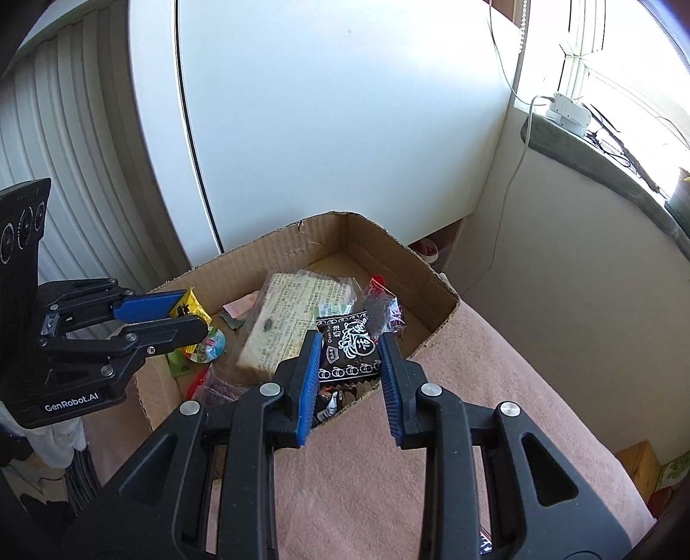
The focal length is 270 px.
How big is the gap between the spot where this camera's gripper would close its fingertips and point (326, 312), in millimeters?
93

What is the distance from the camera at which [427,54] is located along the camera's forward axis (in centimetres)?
25.4

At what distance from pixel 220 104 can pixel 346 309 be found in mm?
215

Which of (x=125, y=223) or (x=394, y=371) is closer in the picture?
(x=394, y=371)

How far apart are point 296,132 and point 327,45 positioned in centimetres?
10.3

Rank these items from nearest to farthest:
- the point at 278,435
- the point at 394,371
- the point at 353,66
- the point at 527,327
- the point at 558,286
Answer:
the point at 278,435 < the point at 394,371 < the point at 353,66 < the point at 558,286 < the point at 527,327

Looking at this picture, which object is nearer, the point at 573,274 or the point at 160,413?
the point at 160,413

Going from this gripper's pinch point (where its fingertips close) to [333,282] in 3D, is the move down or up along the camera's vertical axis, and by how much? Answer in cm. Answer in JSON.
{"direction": "up", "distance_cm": 2.7}

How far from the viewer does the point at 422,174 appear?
42.3 centimetres

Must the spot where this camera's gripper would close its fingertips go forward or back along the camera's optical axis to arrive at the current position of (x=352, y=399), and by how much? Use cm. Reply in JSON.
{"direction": "forward", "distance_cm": 2.5}

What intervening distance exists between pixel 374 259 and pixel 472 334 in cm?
13.7

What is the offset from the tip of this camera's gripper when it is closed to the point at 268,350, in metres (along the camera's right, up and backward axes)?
(-0.062, -0.025, -0.066)

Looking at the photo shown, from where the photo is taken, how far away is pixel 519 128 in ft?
1.44

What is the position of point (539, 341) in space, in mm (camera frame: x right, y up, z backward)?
(521, -188, -561)

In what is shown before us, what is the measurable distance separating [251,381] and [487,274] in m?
0.67

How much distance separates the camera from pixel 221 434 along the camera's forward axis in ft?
0.20

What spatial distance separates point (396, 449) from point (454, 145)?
476 millimetres

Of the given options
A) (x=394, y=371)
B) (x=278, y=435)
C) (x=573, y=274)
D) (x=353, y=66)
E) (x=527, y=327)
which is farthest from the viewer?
(x=527, y=327)

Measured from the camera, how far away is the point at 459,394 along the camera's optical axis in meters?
0.21

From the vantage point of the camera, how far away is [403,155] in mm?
368

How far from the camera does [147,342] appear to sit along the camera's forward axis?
107mm

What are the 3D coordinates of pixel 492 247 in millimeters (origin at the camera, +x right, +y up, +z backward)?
(385, 65, -624)

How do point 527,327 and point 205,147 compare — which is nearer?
point 205,147

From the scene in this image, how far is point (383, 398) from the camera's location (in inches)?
8.21

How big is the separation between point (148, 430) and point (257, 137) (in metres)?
0.30

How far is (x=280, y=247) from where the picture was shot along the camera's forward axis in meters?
0.27

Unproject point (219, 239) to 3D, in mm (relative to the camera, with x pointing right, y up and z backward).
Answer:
(-143, 37, -274)
